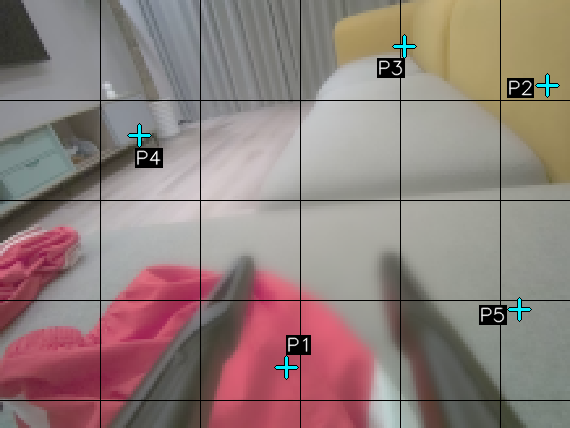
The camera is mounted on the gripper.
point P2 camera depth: 2 ft.
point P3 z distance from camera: 8 ft.
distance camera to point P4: 10 ft.
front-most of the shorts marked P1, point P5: The shorts marked P1.
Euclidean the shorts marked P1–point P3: 9 ft.
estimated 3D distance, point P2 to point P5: 2 ft.
